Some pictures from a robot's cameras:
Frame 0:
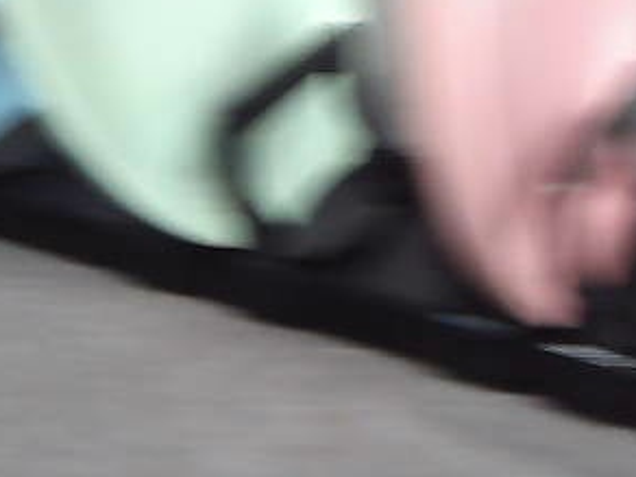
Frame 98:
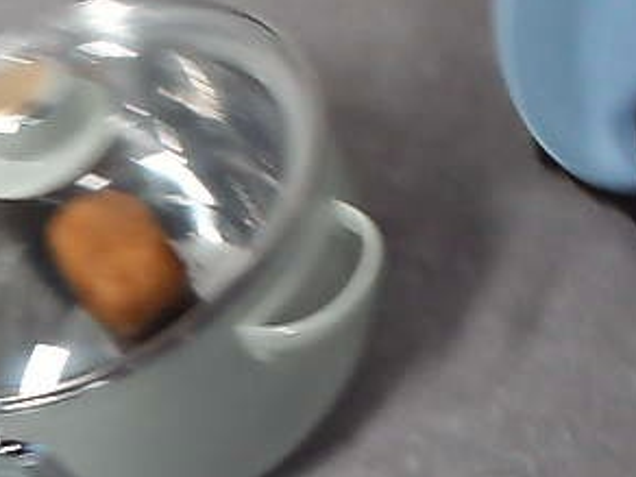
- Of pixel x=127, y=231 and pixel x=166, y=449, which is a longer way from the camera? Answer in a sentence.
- My answer is pixel x=127, y=231.
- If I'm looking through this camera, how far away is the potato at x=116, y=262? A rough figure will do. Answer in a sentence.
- It's roughly 459 mm from the lens.
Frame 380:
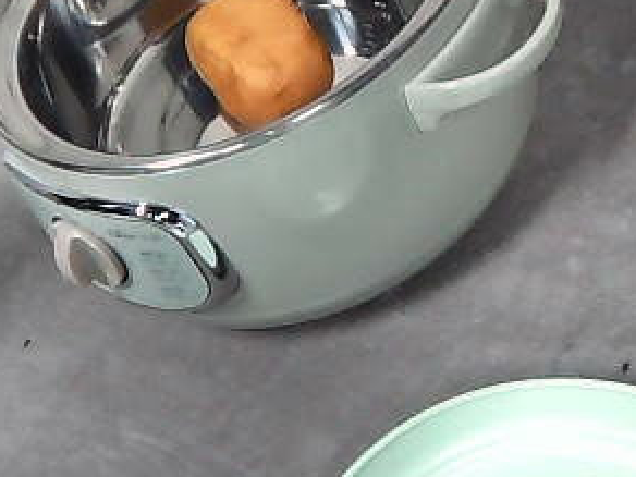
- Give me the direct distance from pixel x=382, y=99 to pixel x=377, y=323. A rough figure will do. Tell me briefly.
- 128 mm
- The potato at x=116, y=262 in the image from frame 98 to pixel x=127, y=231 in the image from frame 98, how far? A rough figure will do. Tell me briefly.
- Roughly 18 mm in a straight line.
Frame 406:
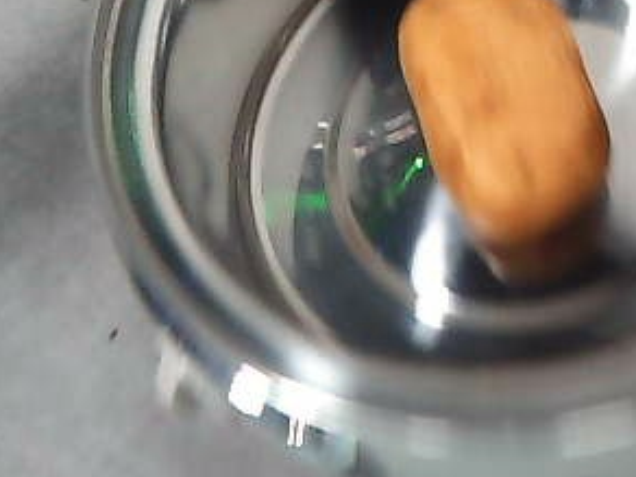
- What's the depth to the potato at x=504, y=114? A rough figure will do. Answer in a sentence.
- The camera is 298 mm from the potato at x=504, y=114.
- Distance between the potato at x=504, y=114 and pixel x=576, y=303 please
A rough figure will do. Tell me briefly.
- Around 84 mm, point to point.
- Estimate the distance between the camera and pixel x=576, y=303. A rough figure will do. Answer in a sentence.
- That's 346 mm.
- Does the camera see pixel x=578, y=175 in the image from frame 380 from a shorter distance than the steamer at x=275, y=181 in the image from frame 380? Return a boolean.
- False
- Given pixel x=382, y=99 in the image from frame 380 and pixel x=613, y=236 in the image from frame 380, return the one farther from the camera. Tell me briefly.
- Pixel x=613, y=236 in the image from frame 380, I'd say.
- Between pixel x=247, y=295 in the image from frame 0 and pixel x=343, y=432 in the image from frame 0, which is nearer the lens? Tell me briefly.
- Pixel x=343, y=432 in the image from frame 0.
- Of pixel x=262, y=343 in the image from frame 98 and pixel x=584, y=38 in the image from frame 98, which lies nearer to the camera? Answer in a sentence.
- Pixel x=262, y=343 in the image from frame 98 is nearer the lens.
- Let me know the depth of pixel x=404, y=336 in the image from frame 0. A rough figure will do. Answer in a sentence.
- That's 333 mm.
